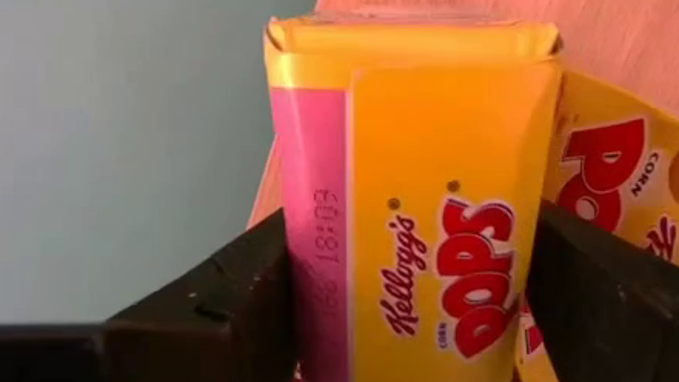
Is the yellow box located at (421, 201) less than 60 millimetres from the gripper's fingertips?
Yes.
